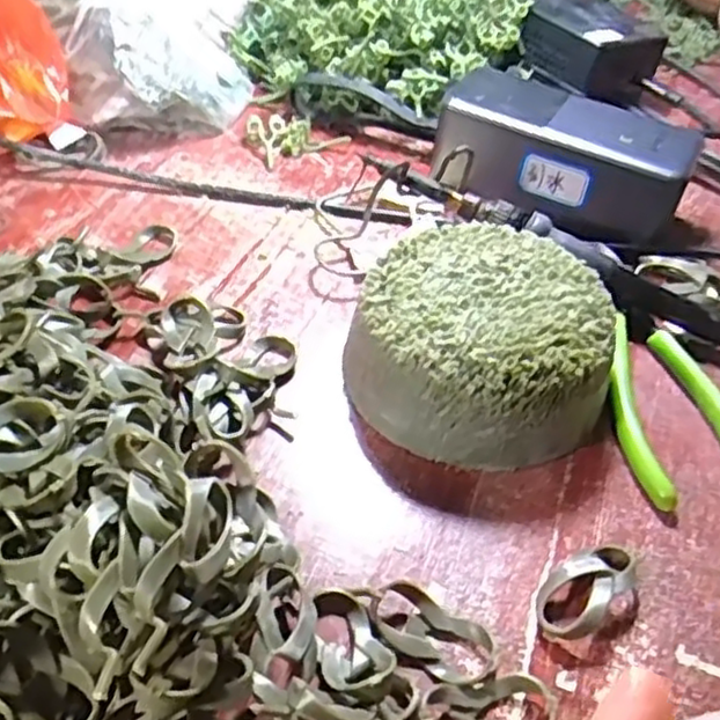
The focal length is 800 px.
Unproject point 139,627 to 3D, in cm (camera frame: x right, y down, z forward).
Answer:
(-5.6, 6.8, 20.2)

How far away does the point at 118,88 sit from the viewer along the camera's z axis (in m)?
0.441

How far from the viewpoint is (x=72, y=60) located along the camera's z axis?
0.445 m

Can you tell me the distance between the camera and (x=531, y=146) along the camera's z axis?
410 mm

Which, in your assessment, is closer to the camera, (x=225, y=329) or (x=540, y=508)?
(x=540, y=508)

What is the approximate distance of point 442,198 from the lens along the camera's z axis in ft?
1.258

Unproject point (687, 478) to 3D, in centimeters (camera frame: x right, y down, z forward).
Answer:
(13.2, 4.8, 32.0)

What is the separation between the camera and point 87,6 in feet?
1.441

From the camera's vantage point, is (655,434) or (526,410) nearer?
(526,410)

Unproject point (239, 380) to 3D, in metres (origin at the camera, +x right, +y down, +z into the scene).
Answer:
(-0.048, 0.008, 0.317)

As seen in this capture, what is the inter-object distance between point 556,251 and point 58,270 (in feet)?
0.708

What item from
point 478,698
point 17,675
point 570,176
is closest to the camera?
point 17,675

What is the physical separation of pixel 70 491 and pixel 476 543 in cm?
14.4

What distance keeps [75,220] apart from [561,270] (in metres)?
0.242

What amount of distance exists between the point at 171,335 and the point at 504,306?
13.9 cm

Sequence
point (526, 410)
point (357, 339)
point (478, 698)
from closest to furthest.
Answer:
point (478, 698) → point (526, 410) → point (357, 339)

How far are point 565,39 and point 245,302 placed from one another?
26.1 cm

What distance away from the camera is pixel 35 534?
23.2 cm

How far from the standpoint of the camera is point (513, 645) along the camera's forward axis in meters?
0.265

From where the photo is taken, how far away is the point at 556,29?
0.482 metres

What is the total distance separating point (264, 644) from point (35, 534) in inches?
2.95

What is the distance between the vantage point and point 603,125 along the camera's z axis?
0.408 m
